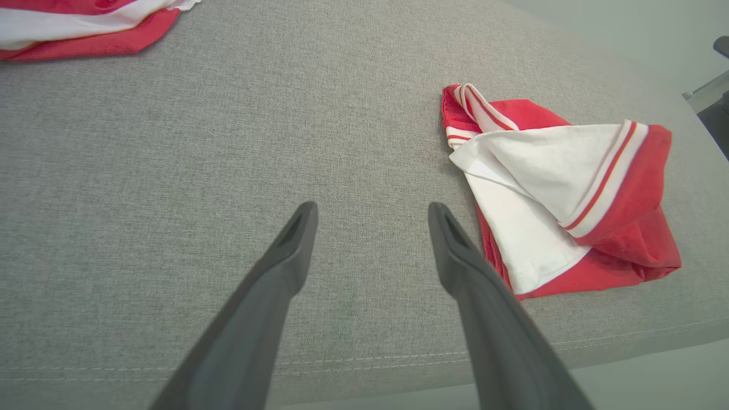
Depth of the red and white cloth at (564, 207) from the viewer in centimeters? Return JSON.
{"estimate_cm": 21.1}
